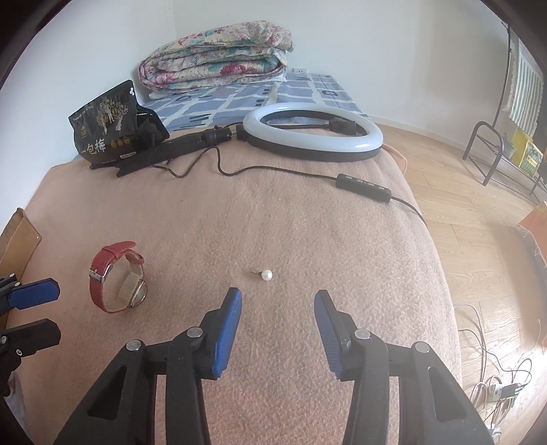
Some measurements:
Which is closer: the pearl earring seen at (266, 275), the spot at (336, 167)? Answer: the pearl earring seen at (266, 275)
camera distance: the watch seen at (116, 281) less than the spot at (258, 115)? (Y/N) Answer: Y
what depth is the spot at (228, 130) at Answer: about 12 in
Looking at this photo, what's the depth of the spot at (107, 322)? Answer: about 5 in
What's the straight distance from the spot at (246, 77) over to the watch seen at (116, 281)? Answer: about 37 in
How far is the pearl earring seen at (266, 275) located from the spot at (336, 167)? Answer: about 7 in
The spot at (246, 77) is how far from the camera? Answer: about 29 in
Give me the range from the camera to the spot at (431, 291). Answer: about 6 in
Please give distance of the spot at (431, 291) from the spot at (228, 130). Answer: about 14 in
